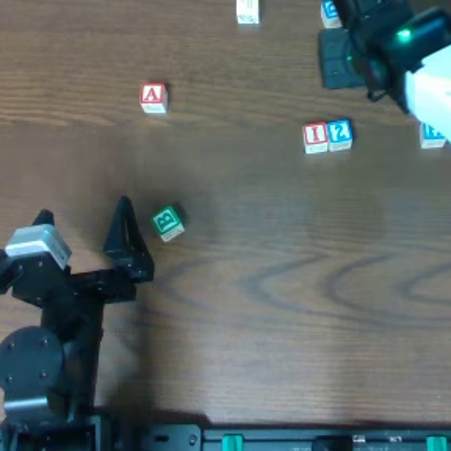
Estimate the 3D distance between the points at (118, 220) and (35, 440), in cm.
21.1
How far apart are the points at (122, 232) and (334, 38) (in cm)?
29.8
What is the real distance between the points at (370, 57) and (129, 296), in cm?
33.9
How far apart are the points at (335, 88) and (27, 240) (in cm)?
35.5
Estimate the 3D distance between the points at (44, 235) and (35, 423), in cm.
20.8
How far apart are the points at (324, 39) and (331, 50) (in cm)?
1.3
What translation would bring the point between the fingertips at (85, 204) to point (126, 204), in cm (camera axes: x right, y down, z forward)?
4.8, -0.1, -2.0
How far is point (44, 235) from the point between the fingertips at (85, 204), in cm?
5.6
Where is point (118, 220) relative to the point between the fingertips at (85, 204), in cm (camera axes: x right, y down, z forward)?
4.6, 1.3, -4.2
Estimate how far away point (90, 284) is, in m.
0.68
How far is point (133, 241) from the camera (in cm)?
73.2
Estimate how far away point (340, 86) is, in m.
0.78
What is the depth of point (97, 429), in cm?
63.4
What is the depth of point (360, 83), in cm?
77.9
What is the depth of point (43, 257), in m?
0.75
